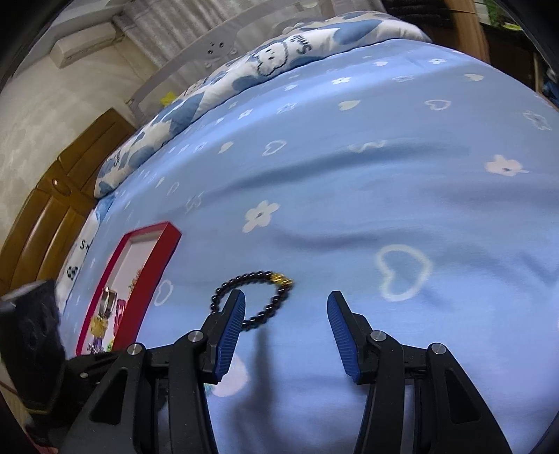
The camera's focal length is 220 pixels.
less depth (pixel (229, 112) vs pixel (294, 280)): Pixel (294, 280)
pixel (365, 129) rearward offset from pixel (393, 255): 9.3 cm
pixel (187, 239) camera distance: 26.6 cm
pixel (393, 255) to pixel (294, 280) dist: 7.3 cm
